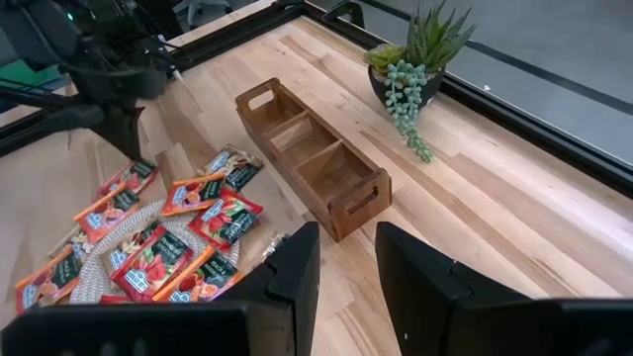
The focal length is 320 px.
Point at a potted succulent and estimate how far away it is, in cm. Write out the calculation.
Position in the image: (407, 67)
Edges: (364, 57), (440, 82)
Size in pixels = √((440 − 364)² + (82 − 57)²) = 80 px
Actual size ≈ 10.7 cm
Depth = focal length × actual size ÷ size in pixels = 320 × 10.7 ÷ 80 = 42.8 cm
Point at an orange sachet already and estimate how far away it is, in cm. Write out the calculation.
Position in the image: (194, 193)
Edges: (166, 199), (221, 189)
Size in pixels = √((221 − 166)² + (199 − 189)²) = 56 px
Actual size ≈ 7.2 cm
Depth = focal length × actual size ÷ size in pixels = 320 × 7.2 ÷ 56 = 41.1 cm
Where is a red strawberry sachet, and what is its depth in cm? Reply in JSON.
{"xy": [156, 262], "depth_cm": 35.2}
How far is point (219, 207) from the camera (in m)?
0.39
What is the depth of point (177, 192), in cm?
42.0
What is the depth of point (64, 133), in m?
0.59
